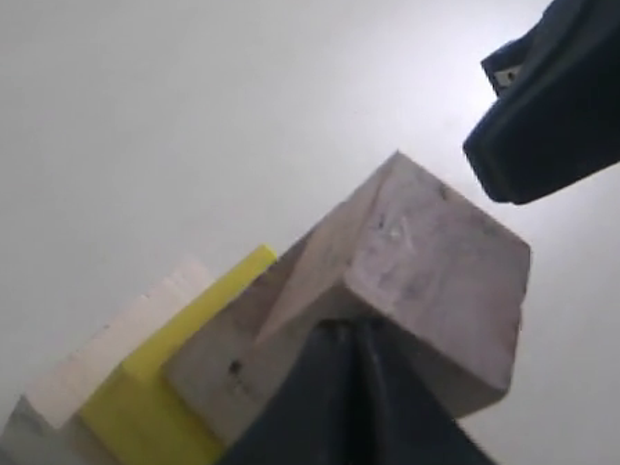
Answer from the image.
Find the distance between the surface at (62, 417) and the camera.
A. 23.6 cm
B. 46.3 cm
A. 23.6 cm
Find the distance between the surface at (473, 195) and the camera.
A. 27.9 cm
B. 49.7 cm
B. 49.7 cm
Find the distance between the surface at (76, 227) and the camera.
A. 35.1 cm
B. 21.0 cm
A. 35.1 cm
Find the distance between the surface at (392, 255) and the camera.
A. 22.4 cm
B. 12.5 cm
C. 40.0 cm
B. 12.5 cm
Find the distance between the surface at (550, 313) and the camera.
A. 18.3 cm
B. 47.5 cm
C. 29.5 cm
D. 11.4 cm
B. 47.5 cm
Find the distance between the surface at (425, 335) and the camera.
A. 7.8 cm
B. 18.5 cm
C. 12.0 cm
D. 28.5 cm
C. 12.0 cm
